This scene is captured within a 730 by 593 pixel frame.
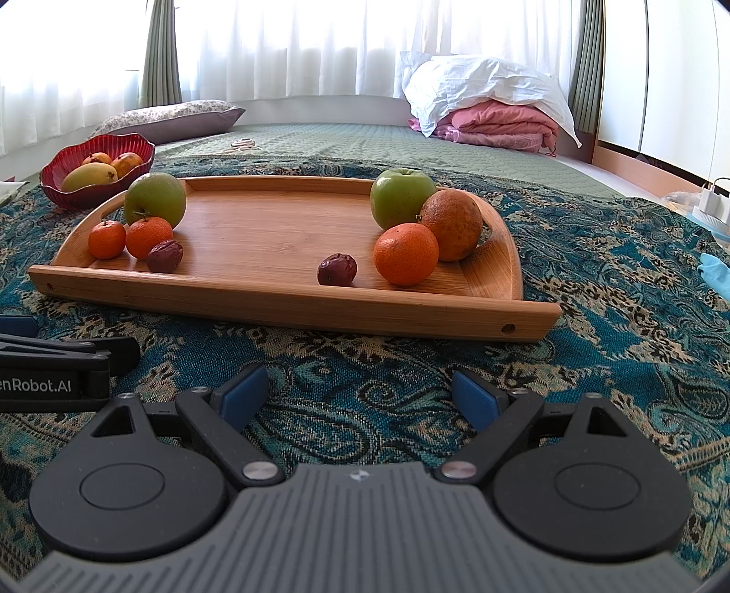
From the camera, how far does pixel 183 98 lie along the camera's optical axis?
1.421 metres

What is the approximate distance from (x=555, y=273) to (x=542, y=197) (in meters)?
0.318

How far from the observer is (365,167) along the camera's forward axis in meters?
0.513

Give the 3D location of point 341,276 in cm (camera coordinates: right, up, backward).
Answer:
(-1.1, 0.8, -19.3)

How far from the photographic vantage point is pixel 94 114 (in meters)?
0.984

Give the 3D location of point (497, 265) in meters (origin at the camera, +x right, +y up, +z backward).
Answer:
(0.087, 0.016, -0.205)

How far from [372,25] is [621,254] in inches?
60.67

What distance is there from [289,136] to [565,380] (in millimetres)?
1067

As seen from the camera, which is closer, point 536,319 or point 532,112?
point 536,319

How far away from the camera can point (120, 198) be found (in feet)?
0.892

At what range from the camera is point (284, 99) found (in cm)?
145.9

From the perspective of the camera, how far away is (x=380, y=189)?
10.38 inches

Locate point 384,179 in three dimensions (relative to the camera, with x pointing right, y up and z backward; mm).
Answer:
(19, 89, -263)

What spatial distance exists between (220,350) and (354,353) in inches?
2.69

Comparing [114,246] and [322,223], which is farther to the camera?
[322,223]

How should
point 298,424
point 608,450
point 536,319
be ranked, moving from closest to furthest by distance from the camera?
point 608,450, point 298,424, point 536,319

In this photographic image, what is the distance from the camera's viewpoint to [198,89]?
4.642 ft

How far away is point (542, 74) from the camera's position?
1127mm

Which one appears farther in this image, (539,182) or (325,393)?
(539,182)

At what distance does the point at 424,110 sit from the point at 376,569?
4.662ft

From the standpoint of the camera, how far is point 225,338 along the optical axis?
0.557ft

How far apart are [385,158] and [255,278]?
1.843ft

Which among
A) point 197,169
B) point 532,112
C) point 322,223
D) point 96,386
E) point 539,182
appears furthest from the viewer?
point 532,112
